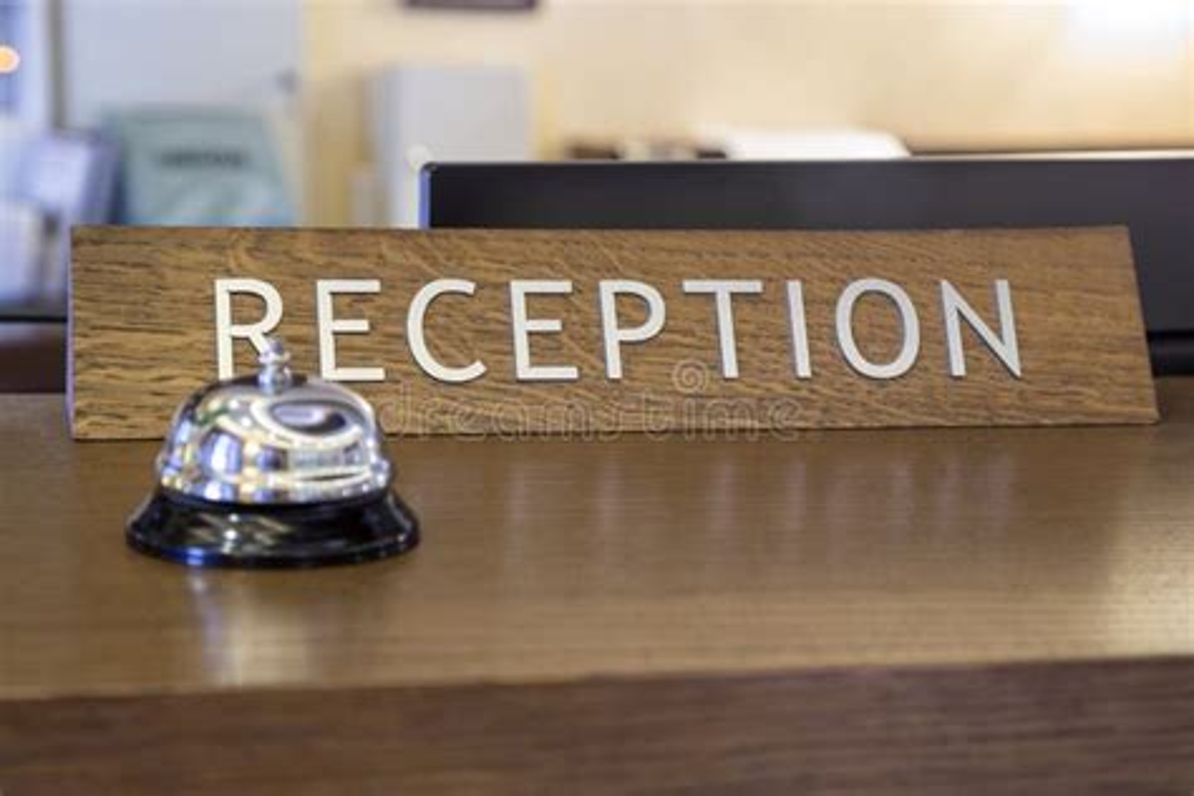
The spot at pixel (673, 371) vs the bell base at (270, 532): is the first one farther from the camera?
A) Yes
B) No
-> A) Yes
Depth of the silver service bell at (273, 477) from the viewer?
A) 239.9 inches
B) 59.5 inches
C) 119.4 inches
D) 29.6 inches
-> D) 29.6 inches
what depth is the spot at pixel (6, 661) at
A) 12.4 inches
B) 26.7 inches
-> B) 26.7 inches
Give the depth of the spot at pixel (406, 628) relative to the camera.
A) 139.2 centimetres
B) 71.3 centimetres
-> B) 71.3 centimetres
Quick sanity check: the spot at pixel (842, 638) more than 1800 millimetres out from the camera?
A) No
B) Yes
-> A) No
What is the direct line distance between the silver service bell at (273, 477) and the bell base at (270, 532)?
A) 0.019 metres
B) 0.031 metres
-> A) 0.019 metres
